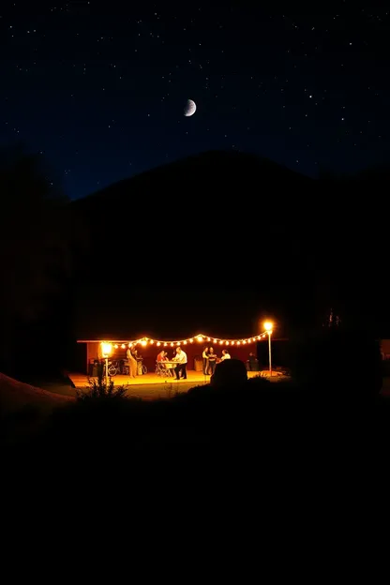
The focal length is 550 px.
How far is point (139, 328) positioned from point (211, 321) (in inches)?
152

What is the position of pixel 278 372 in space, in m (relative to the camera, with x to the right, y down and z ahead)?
(3.42, 3.27, 22.45)

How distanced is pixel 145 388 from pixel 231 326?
29.8 feet

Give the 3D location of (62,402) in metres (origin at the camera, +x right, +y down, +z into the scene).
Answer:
(-2.72, 2.26, 11.27)

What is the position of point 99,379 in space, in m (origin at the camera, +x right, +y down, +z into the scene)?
(-1.72, 1.56, 9.92)

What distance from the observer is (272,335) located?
25.6 m

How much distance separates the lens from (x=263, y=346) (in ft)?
93.2

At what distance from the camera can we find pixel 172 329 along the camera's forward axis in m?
25.5

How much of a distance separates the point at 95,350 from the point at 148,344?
2577 mm

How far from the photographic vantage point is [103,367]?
66.0 feet

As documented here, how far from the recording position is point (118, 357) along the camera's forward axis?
24.5 m

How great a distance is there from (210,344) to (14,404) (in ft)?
50.1

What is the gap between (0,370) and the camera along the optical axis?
26.0 metres

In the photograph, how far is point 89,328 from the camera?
23828 millimetres

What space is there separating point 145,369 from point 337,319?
8333 mm

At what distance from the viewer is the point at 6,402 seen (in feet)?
34.7

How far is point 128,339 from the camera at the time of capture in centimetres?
2227

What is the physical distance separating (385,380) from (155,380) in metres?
8.39
